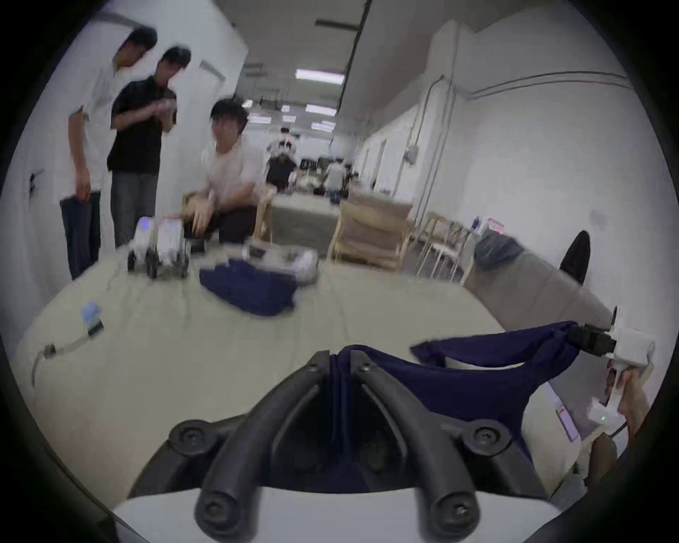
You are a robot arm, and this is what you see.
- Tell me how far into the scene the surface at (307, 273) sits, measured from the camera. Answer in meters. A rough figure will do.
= 0.7
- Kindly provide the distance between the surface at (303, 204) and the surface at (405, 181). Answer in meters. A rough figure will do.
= 2.7
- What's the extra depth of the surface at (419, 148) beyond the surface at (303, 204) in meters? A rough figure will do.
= 1.2
